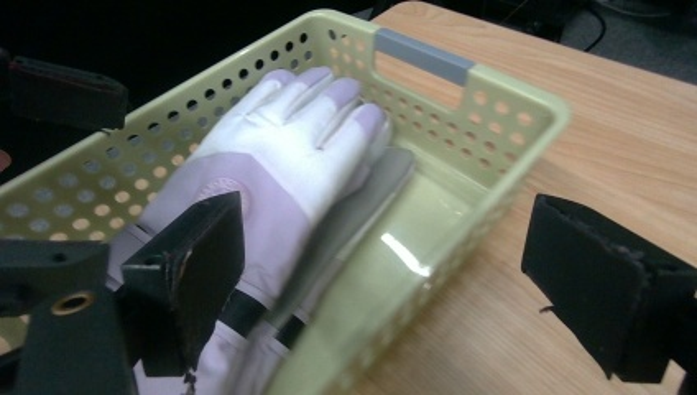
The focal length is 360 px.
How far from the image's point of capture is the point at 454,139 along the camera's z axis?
0.25m

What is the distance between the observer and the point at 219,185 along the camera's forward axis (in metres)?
0.20

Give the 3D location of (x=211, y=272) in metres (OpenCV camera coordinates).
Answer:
(-0.027, 0.015, 0.071)

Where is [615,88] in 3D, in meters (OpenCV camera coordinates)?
(0.234, -0.095, 0.309)

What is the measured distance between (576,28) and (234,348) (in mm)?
1703

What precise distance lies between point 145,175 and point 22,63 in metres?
0.11

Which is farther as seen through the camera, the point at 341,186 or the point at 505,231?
the point at 505,231

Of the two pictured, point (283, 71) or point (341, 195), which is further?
point (283, 71)

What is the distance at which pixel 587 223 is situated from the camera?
78 mm

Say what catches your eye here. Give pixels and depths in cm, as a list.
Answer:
- grey handle (423, 55): 23.2 cm

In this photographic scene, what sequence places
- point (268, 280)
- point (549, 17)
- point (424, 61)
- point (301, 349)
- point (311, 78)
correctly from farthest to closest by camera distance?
1. point (549, 17)
2. point (311, 78)
3. point (424, 61)
4. point (301, 349)
5. point (268, 280)

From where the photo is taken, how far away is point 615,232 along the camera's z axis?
73 millimetres

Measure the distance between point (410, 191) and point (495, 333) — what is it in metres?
0.11

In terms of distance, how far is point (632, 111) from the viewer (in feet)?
0.96

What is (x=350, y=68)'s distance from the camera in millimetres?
294

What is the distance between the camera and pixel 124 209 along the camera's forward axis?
0.814 ft

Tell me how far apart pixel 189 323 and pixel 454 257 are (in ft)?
0.47

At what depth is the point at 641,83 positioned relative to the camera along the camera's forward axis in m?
0.31
